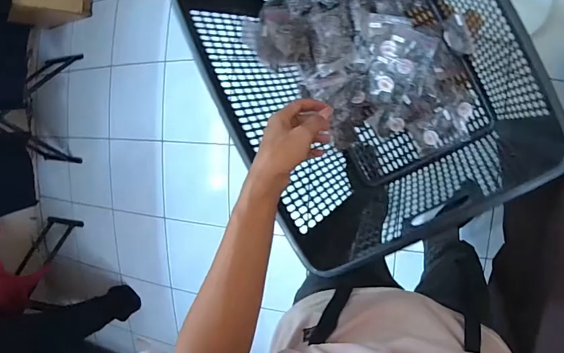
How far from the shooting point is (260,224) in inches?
17.25

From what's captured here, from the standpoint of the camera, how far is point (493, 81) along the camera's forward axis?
2.191ft

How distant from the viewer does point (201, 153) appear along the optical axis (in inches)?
64.99

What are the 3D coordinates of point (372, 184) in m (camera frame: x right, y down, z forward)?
(0.186, 0.016, 0.842)

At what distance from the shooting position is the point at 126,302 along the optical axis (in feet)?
6.006

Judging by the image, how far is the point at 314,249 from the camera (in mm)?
628

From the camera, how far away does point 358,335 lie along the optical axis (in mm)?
444

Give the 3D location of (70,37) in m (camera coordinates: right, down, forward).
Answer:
(-1.094, -0.683, 1.789)

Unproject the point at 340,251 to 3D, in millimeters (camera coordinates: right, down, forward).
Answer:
(92, 120, 650)

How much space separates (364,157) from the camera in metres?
0.858

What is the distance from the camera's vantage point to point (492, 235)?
1.194m

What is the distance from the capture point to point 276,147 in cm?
45.8
